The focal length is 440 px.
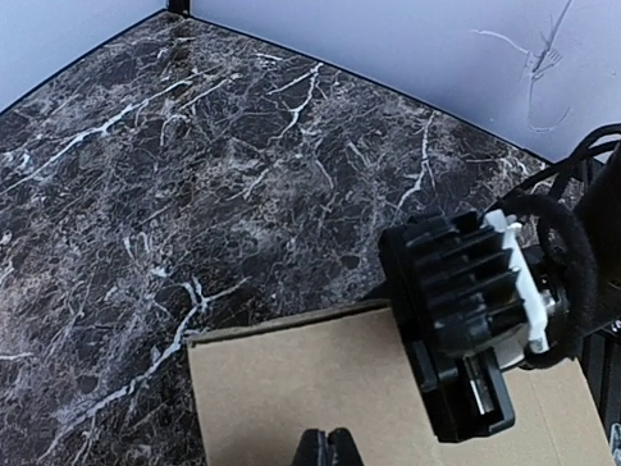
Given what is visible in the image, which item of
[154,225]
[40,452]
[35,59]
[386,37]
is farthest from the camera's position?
[386,37]

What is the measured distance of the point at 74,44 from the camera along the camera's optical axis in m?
0.540

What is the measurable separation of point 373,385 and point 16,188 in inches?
17.06

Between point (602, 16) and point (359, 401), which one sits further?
point (602, 16)

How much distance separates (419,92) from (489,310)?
615mm

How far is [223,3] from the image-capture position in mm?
683

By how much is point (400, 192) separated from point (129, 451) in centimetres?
35.5

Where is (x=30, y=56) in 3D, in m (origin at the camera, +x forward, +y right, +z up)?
(0.476, -0.381, 0.232)

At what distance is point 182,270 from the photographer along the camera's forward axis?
14.41 inches

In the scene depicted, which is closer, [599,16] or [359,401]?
[359,401]

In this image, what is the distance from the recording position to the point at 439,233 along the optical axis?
0.103 metres

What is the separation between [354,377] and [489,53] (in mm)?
575

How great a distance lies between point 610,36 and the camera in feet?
1.458

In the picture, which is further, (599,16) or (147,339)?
(599,16)

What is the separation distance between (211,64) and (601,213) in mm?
529

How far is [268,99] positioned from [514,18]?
1.147 ft

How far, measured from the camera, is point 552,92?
541 millimetres

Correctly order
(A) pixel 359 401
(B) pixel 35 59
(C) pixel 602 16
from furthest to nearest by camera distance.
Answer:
(B) pixel 35 59 → (C) pixel 602 16 → (A) pixel 359 401

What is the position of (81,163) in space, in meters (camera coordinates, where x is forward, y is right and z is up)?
(0.420, -0.244, 0.072)

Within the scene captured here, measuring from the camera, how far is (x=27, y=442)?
0.254 meters

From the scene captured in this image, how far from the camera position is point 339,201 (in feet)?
1.441

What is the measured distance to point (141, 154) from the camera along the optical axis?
17.35 inches

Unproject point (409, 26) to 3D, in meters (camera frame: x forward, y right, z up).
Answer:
(0.577, 0.142, 0.299)
